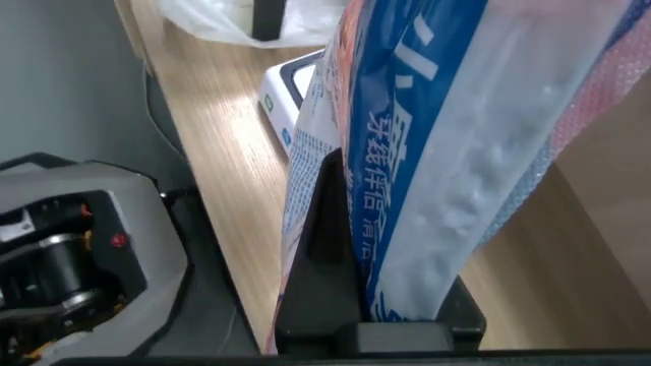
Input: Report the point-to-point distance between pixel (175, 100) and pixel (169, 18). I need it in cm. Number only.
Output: 8.8
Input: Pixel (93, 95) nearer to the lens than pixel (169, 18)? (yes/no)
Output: no
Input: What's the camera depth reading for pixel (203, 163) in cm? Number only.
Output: 33.6
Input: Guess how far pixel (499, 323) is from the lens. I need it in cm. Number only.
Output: 36.3
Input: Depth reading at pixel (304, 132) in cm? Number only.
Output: 14.4
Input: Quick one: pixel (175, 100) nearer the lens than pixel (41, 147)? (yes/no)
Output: yes
